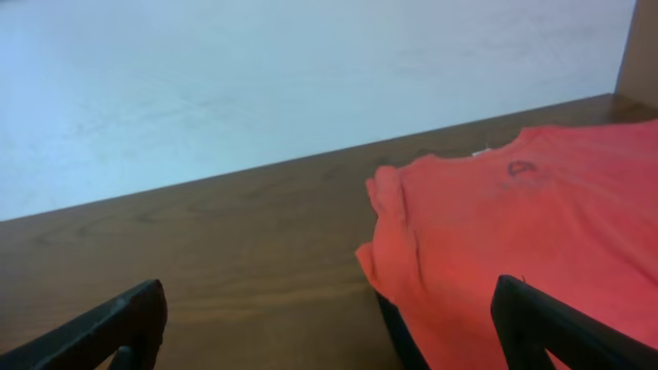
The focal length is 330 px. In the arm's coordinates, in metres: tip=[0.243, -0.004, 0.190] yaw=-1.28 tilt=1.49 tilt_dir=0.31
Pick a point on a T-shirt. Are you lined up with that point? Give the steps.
T-shirt: pixel (536, 211)
Where the gripper would land if lowered vertically: below the image
Gap right in the image: about 0.204 m
Gap up in the image: about 0.256 m
Image right, in the arm's axes = (cos(yaw), sin(yaw)) = (cos(-1.28), sin(-1.28)) = (0.287, -0.958)
Image up, in the arm's axes = (-sin(yaw), cos(yaw)) = (0.958, 0.287)
Move = gap right * image right + gap up * image up = 0.204 * (0.287, -0.958) + 0.256 * (0.958, 0.287) = (0.304, -0.122) m
New position = tip + move = (0.243, -0.004) + (0.304, -0.122) = (0.547, -0.126) m
Distance to move = sqrt(0.304^2 + (-0.122)^2) = 0.328 m
Lined up (within 0.02 m)? 0.328 >= 0.02, so no
